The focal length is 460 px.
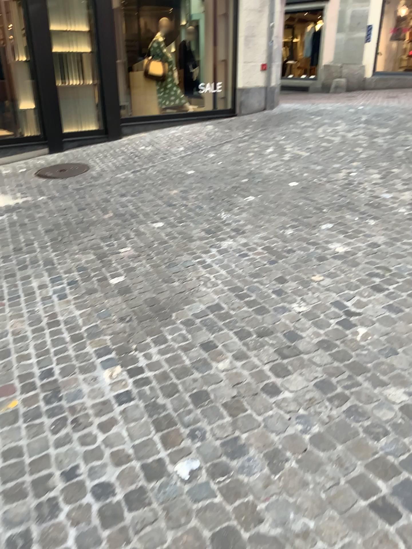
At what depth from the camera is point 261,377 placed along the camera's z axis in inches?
84.8

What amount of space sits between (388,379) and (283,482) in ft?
2.41

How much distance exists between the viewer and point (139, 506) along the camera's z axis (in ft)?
5.24

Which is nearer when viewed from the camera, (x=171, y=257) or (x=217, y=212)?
(x=171, y=257)

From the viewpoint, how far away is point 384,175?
15.6ft

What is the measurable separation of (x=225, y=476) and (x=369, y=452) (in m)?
0.55

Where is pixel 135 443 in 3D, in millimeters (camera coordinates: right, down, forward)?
(-285, 714, 1856)

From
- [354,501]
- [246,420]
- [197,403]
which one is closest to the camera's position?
[354,501]

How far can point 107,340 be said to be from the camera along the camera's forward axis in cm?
256

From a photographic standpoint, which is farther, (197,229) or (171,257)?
(197,229)

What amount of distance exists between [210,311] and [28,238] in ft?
7.42

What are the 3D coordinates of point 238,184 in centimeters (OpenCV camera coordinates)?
(36, -92, 498)

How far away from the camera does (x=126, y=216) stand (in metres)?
4.48

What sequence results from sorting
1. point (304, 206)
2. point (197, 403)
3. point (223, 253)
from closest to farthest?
point (197, 403) → point (223, 253) → point (304, 206)

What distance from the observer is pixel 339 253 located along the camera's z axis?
3.24 meters

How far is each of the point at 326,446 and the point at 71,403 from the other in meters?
1.15

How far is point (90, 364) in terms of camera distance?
2.38 meters

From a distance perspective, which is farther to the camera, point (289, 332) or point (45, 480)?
point (289, 332)

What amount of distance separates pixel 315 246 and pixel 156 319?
138cm

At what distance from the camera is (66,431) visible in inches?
77.0

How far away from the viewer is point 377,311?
8.31 feet

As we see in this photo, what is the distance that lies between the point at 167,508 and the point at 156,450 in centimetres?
27

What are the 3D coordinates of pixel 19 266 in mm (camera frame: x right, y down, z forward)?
(-1483, -21, 3641)
